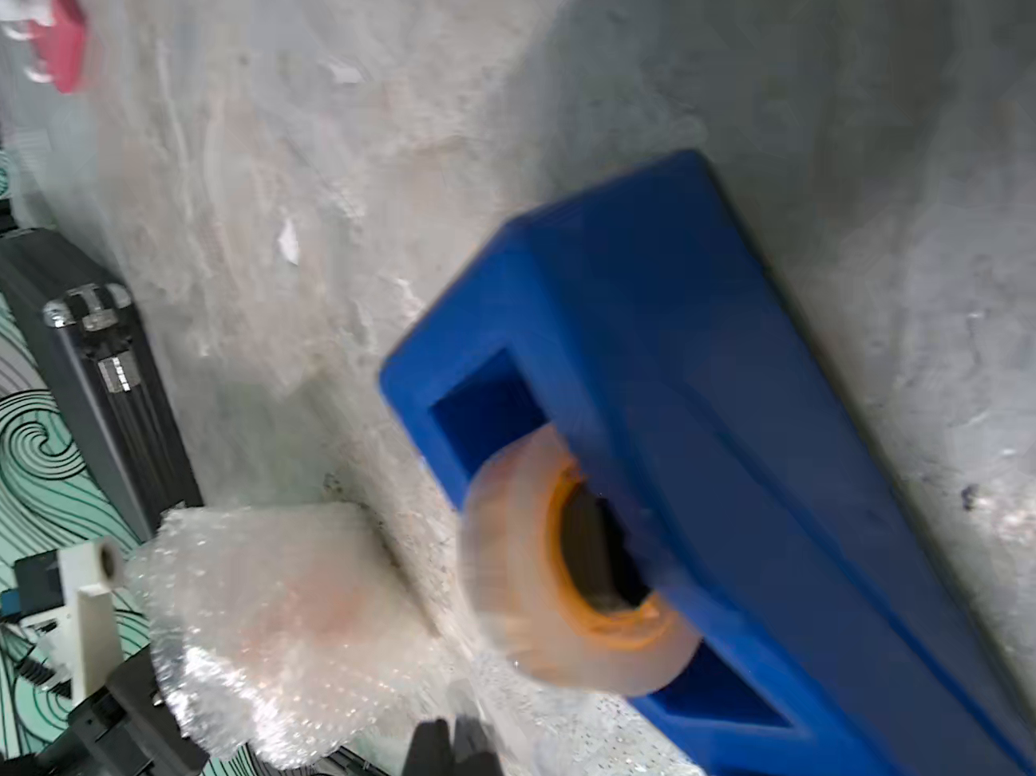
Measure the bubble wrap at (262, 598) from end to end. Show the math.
Actual size: about 12.8 cm
Edges: (215, 510), (340, 745)
Size in pixels = sqrt((340 - 215)^2 + (745 - 510)^2) = 266 px
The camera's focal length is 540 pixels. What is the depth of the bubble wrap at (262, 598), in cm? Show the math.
Depth = focal length * actual size / size in pixels = 540 * 12.8 / 266 = 26.0 cm
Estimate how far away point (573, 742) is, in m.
0.257
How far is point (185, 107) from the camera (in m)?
0.265
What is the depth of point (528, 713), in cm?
27.6
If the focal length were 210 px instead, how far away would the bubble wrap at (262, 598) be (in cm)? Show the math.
Depth = focal length * actual size / size in pixels = 210 * 12.8 / 266 = 10.1 cm
